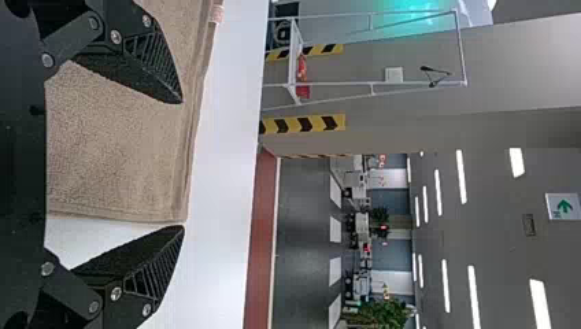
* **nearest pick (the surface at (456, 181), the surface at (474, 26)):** surface at (474, 26)
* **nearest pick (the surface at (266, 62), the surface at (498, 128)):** surface at (498, 128)
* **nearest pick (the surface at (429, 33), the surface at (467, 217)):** surface at (429, 33)
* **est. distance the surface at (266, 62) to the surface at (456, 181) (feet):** 18
